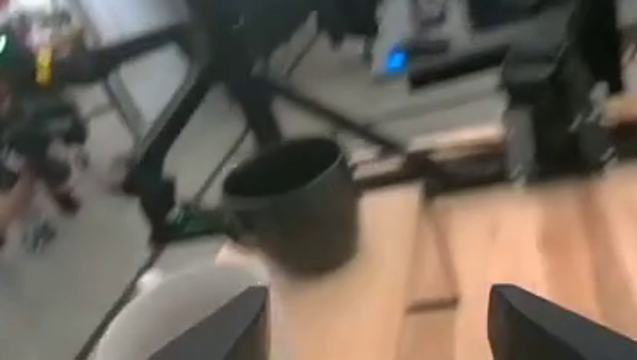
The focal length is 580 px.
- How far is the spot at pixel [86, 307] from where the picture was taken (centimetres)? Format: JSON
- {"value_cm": 263.1}
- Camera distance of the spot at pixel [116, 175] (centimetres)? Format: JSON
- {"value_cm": 87.3}
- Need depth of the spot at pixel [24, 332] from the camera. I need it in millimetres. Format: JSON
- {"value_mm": 2633}
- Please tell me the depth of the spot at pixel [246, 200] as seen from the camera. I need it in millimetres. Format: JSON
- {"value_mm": 477}
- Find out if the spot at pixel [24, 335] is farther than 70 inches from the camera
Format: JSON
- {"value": true}
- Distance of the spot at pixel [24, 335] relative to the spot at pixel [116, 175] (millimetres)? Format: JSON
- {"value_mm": 2141}
